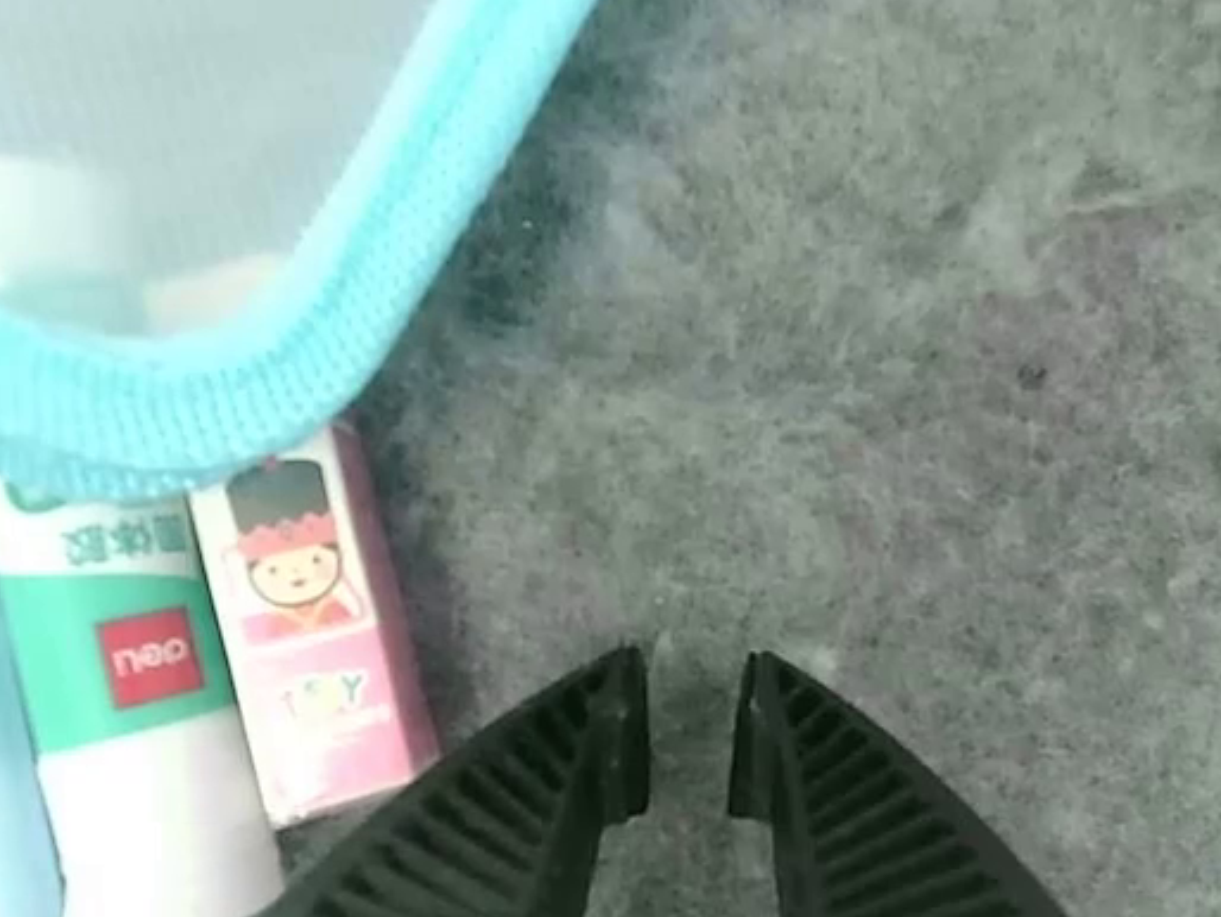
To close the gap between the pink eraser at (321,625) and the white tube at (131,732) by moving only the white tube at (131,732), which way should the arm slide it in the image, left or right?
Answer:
right
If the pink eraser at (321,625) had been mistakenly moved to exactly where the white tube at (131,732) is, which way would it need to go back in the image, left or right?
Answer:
right
